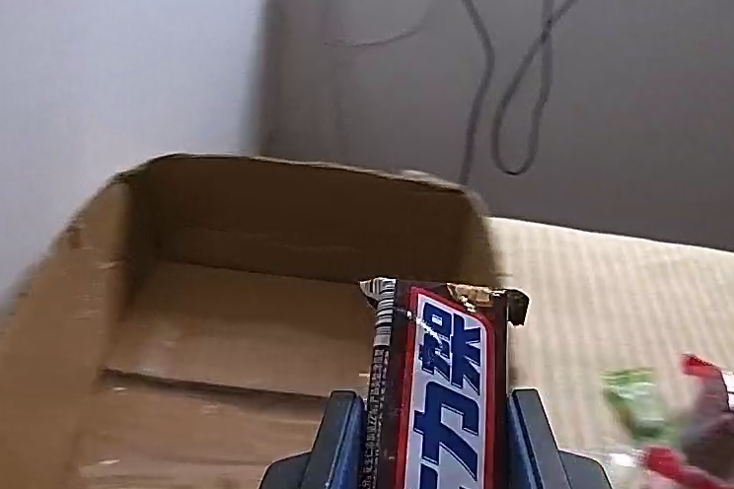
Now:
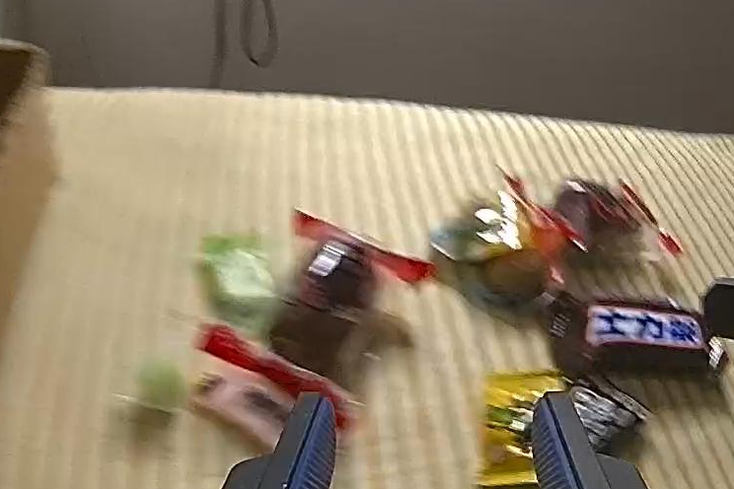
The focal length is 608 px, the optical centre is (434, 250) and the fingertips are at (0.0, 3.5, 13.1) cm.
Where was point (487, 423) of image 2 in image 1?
out of view
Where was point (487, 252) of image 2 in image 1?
out of view
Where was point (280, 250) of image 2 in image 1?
[664, 383]
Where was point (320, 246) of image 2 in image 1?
[722, 387]
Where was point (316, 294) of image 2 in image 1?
out of view
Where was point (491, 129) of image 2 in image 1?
out of view
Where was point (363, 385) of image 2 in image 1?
out of view
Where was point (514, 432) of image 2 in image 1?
out of view
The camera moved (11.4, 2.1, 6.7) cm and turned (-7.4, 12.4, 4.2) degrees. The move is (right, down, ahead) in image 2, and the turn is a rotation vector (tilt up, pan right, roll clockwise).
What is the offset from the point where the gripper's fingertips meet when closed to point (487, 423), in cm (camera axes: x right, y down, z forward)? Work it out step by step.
Match in image 1: out of view, so can't triangulate
Depth by eye ≈ 19.7 cm
Right of the camera ≈ 1.8 cm
Down from the camera ≈ 5.8 cm
Offset = (right, down, depth) − fingertips = (1.8, 5.8, 19.7) − (0.0, 3.5, 13.1) = (1.8, 2.3, 6.6) cm
Between the fingers? no
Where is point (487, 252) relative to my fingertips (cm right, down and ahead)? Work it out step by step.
Match in image 1: out of view, so can't triangulate
Depth by eye ≈ 24.3 cm
Right of the camera = (x − centre x) × depth ÷ focal length = (487 − 434) × 24.3 ÷ 608 = 2.1 cm
Down from the camera = (y − centre y) × depth ÷ focal length = (252 − 250) × 24.3 ÷ 608 = 0.1 cm
Offset = (right, down, depth) − fingertips = (2.1, 0.1, 24.3) − (0.0, 3.5, 13.1) = (2.1, -3.4, 11.2) cm
Between the fingers? no
